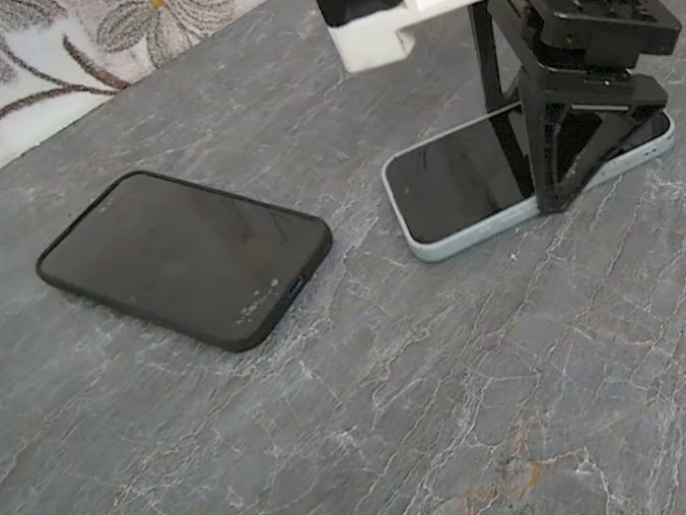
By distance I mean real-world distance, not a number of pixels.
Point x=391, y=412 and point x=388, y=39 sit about 0.144 meters from each other.
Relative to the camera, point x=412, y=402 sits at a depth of 0.299 meters.
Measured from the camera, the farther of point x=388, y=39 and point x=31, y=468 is point x=31, y=468.
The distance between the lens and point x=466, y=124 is 0.395 meters.
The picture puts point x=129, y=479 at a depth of 0.339 meters.
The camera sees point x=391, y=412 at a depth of 0.301 meters.
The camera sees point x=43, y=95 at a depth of 0.580 meters.
